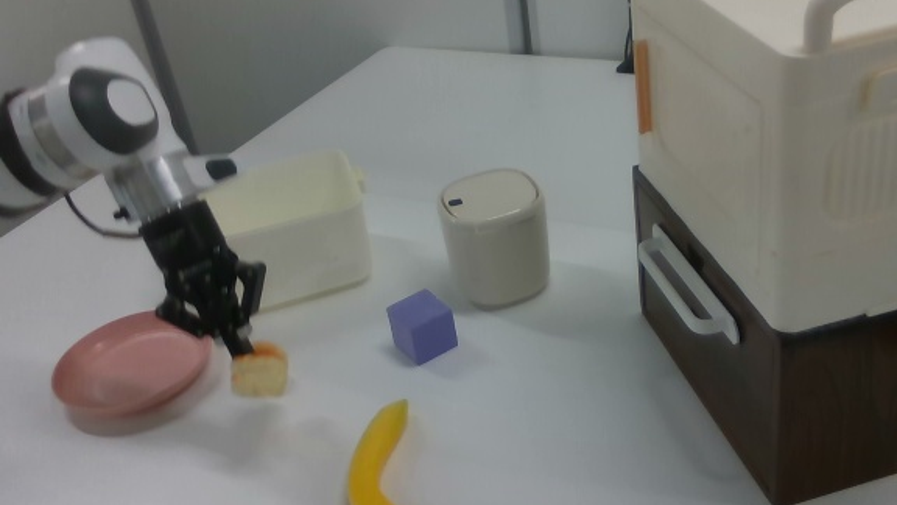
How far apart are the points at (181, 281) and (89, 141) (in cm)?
19.9
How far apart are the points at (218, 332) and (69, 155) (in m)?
0.247
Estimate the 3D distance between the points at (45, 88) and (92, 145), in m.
0.069
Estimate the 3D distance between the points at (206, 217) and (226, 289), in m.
0.079
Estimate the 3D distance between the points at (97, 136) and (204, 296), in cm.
21.8
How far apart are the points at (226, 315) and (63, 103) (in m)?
0.274
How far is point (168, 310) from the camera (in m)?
1.017
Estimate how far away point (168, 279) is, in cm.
101.0
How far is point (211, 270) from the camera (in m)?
0.998
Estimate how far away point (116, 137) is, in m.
0.876
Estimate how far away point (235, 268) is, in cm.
100.5
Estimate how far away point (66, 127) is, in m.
0.855
